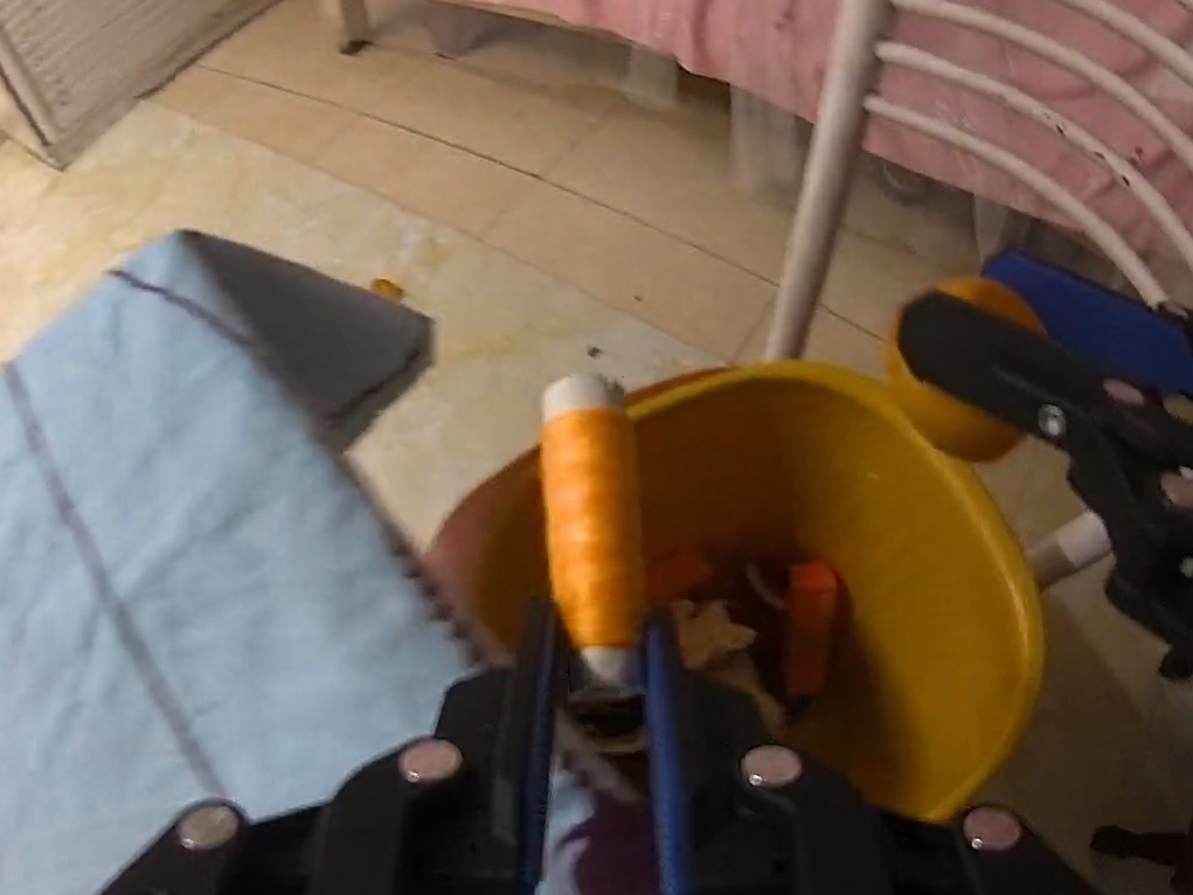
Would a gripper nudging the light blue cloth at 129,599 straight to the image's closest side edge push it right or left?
left

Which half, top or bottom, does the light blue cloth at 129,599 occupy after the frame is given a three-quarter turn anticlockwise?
top

